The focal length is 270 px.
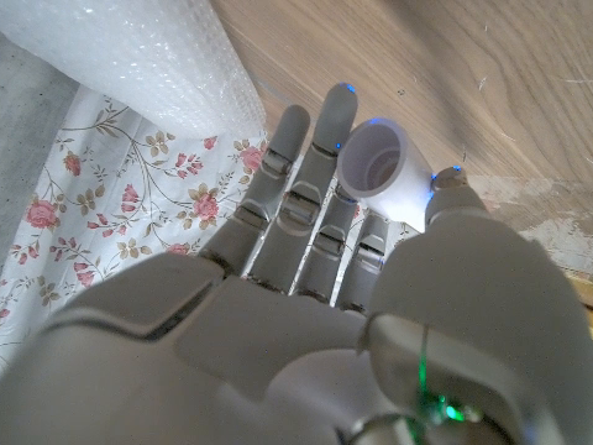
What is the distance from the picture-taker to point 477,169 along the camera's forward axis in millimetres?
290

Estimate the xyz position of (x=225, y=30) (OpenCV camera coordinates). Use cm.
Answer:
(-7.7, -20.0, 33.1)

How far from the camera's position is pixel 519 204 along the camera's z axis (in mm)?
304

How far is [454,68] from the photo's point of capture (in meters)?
0.188

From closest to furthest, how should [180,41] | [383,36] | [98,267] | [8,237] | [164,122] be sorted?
[383,36] → [180,41] → [164,122] → [98,267] → [8,237]

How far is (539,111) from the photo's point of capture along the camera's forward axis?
0.176m

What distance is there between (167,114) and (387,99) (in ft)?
0.866

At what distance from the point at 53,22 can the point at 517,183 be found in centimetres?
39.8

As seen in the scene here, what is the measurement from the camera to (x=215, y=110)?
36.2 cm

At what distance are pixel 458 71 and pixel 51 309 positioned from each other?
85.1 cm

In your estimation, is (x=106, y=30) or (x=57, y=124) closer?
(x=106, y=30)

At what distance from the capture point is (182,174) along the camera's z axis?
0.683 meters

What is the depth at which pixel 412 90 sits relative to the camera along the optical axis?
9.26 inches

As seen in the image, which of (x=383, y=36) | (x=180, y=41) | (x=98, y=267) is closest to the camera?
(x=383, y=36)

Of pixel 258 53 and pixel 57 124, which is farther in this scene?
pixel 57 124

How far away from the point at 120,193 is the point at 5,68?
260 millimetres

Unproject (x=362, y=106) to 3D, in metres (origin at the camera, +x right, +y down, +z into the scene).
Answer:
(0.078, -0.122, 0.312)

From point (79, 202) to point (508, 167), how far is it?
0.773 metres

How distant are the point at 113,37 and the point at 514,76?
0.883 feet

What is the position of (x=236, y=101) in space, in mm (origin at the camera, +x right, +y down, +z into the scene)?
(-72, -140, 364)

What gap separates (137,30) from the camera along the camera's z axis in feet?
0.691

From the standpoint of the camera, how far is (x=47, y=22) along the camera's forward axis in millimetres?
194

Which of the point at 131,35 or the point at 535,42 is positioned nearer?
the point at 535,42
